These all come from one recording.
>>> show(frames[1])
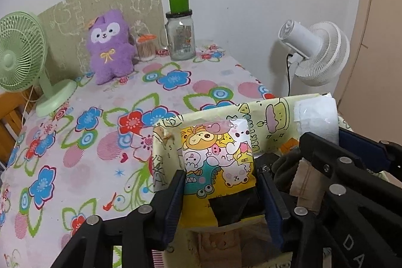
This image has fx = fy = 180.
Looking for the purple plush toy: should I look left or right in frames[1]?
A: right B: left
B

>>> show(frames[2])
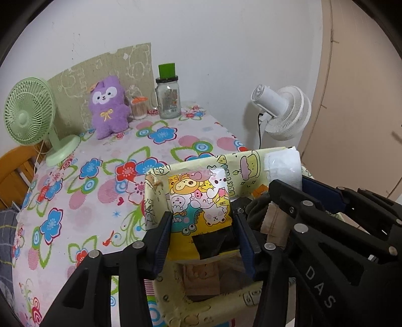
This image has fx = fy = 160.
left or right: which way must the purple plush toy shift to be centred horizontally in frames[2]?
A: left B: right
B

